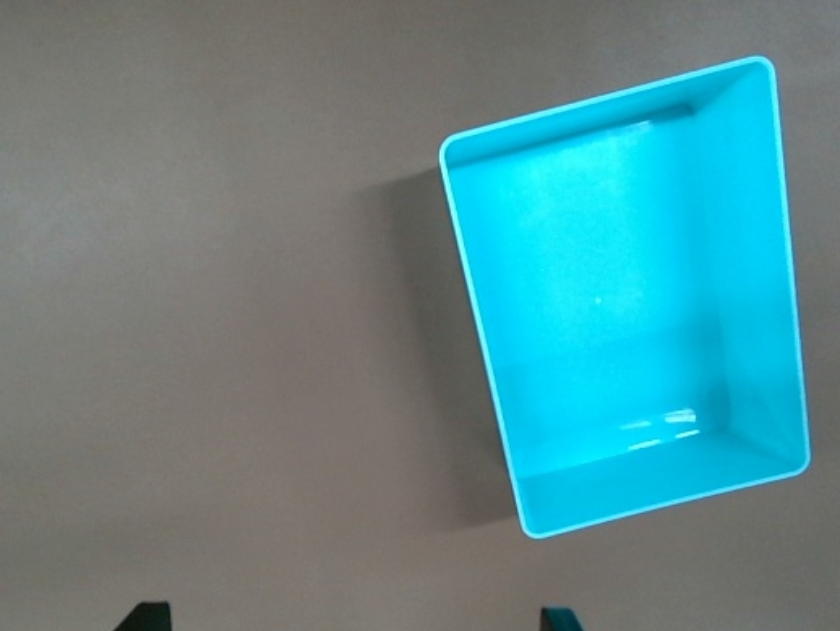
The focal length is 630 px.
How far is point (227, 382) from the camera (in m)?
0.58
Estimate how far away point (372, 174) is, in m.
0.54
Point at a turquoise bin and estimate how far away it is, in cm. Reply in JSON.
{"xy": [620, 219], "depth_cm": 55.3}
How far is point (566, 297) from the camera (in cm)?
56.8
